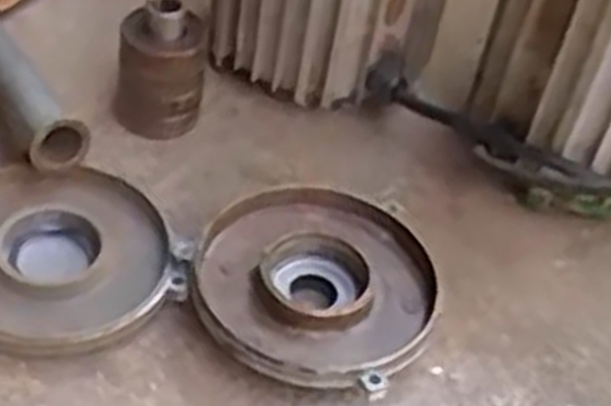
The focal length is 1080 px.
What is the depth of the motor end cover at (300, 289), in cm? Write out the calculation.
Endpoints: (190, 289), (440, 289)
Physical size ≈ 13.3 cm
Apparent size = 440 - 190 = 250 px
Depth = focal length × physical size / apparent size = 1080 × 13.3 / 250 = 57.5 cm
